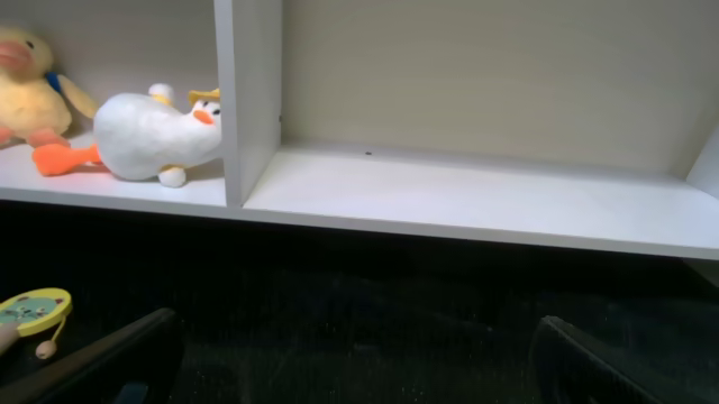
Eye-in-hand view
Would pulling the white duck to the right bring it closer to the centre of the photo? -> yes
Splitting the image down the middle, would the right piece hold more or less of the white duck than the left piece? -> less
